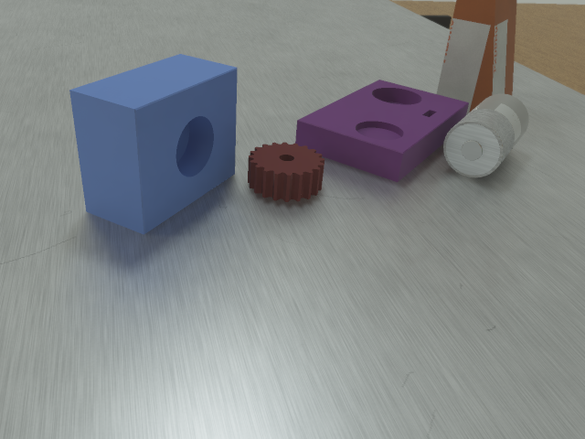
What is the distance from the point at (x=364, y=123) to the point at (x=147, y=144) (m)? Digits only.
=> 0.148
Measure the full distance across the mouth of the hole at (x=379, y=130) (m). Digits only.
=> 0.028
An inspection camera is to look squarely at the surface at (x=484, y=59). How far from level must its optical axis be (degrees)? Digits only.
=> 0
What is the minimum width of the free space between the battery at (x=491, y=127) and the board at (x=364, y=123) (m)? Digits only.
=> 0.009
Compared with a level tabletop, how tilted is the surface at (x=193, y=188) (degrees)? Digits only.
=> 90
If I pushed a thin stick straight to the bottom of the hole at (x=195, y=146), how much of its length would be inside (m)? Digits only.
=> 0.014
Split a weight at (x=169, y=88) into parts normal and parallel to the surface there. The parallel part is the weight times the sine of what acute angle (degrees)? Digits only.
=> 0
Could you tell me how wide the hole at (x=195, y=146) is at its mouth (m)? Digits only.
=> 0.029
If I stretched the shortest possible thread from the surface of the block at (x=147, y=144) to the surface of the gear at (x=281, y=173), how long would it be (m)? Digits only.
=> 0.008
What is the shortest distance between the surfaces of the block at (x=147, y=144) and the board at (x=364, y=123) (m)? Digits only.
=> 0.052
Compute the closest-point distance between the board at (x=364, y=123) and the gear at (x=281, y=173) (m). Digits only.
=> 0.023
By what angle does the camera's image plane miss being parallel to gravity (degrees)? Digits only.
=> 31
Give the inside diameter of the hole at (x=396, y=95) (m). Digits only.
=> 0.034
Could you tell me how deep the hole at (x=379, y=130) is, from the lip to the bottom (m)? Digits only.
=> 0.004
